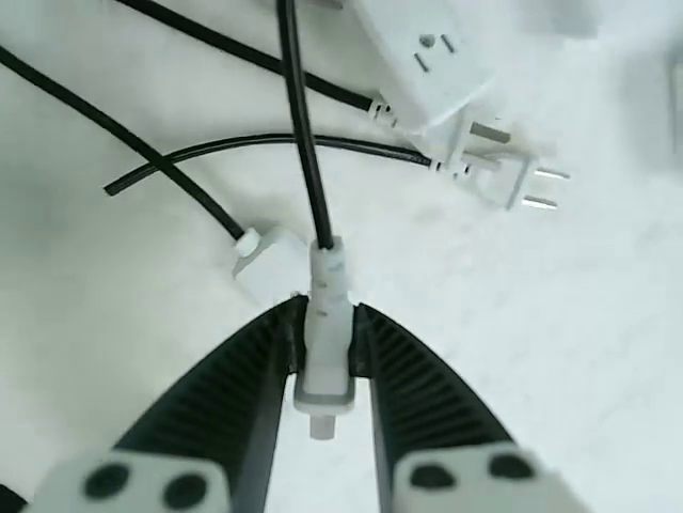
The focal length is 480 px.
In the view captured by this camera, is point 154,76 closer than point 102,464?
No

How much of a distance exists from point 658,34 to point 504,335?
133 mm

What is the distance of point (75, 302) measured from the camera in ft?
0.701

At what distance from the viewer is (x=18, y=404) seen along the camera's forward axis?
234 mm

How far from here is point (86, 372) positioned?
22.8 cm

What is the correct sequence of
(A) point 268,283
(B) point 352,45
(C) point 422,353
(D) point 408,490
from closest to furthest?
(D) point 408,490, (C) point 422,353, (B) point 352,45, (A) point 268,283

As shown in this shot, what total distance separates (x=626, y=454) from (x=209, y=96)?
10.43 inches

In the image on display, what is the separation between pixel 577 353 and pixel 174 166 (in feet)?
0.642

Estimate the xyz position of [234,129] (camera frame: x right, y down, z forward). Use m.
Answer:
(-0.039, -0.046, 0.188)

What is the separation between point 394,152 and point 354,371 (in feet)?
0.317

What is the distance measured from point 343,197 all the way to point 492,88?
0.070 metres

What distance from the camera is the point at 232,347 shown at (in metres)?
0.111

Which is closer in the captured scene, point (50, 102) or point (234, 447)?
point (234, 447)

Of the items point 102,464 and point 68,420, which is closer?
point 102,464

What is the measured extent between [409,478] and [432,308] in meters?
0.148

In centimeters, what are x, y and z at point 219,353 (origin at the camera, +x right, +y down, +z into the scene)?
(-2.6, 2.3, 10.8)

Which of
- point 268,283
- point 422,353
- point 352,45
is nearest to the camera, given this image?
point 422,353

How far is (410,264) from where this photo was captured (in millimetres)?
210

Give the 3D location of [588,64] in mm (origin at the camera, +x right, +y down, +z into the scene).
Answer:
(94, -69, 181)

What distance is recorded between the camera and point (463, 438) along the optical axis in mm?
85

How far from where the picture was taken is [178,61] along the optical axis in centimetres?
17.9

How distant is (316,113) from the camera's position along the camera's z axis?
0.612ft

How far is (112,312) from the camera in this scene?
0.216 metres
